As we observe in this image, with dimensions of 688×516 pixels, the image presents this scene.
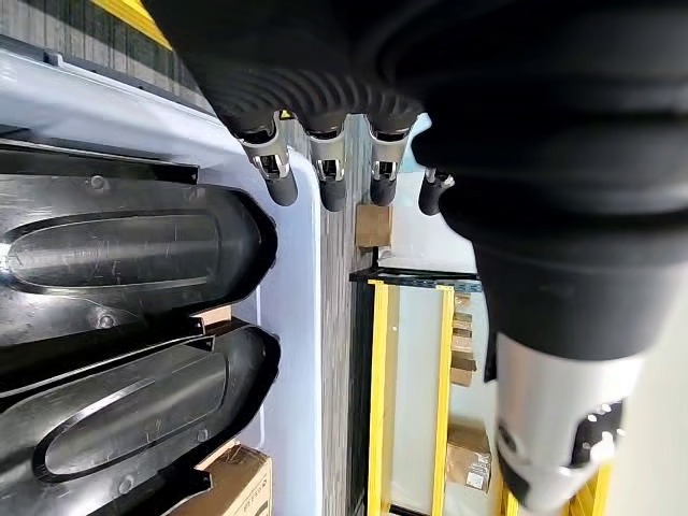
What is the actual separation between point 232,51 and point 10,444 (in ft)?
0.961

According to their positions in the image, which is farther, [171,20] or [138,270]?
[138,270]

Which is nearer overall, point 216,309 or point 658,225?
point 658,225

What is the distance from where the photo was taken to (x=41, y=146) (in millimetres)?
215

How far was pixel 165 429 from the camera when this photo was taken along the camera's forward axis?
335mm

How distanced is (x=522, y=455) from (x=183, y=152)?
298 mm

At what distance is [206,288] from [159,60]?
548mm

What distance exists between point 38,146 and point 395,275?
1.370 meters

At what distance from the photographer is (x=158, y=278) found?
1.002ft

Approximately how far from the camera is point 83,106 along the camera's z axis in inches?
6.94

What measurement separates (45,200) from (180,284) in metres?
0.123

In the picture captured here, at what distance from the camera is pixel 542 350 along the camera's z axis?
56 mm

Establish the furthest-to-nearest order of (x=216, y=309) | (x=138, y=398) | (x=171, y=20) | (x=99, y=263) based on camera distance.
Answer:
1. (x=216, y=309)
2. (x=138, y=398)
3. (x=99, y=263)
4. (x=171, y=20)

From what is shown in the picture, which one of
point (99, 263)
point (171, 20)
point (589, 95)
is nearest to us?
point (589, 95)

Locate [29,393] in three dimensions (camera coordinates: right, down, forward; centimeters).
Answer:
(-20.6, 7.4, 21.3)

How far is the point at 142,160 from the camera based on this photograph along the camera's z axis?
0.893ft

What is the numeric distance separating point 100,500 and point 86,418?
81 millimetres

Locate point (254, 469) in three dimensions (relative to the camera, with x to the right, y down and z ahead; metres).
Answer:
(-0.117, 0.228, 0.403)

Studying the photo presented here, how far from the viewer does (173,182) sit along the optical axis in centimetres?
30.7

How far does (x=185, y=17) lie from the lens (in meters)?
0.061

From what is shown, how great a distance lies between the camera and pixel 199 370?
360 millimetres

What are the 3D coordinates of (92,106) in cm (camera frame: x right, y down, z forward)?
(-13.9, -9.2, 18.0)

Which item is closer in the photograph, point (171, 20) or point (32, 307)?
point (171, 20)
